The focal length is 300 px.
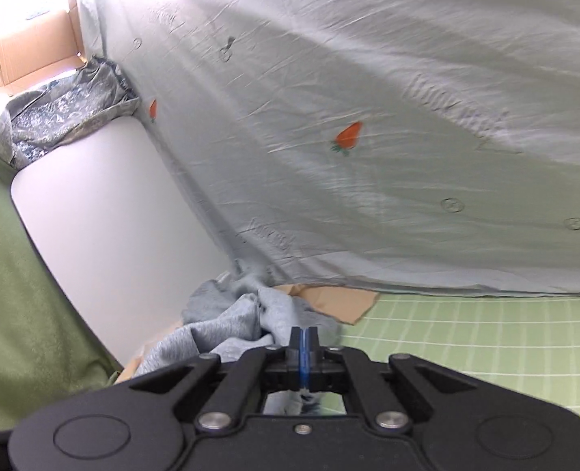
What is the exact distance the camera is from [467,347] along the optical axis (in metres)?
0.347

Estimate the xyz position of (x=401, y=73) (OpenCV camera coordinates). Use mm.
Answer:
(129, -196, 308)

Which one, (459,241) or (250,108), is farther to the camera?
(250,108)

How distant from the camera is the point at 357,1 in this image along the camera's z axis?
27.9 centimetres

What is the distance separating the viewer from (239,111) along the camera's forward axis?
0.497 meters

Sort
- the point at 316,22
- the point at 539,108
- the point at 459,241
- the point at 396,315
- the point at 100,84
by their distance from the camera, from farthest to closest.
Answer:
the point at 100,84
the point at 396,315
the point at 459,241
the point at 316,22
the point at 539,108

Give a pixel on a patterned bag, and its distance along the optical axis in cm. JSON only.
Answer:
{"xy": [68, 111], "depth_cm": 55.8}

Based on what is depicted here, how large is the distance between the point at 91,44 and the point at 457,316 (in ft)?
3.517

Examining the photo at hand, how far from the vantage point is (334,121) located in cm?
41.0

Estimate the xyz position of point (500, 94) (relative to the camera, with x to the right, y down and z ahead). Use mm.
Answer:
(227, -162, 248)

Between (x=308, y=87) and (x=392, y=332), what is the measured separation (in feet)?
1.295

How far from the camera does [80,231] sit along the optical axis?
1.738ft

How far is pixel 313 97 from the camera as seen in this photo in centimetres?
40.5

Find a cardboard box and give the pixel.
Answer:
(35, 54)

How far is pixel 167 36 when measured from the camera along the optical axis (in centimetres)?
47.1

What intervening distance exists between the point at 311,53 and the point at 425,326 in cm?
43.4

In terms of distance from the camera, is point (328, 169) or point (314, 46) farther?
point (328, 169)

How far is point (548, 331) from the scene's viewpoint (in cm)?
28.8

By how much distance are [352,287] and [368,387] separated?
53.0 centimetres

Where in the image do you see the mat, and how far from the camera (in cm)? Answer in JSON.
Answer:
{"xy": [481, 342], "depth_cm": 34.1}
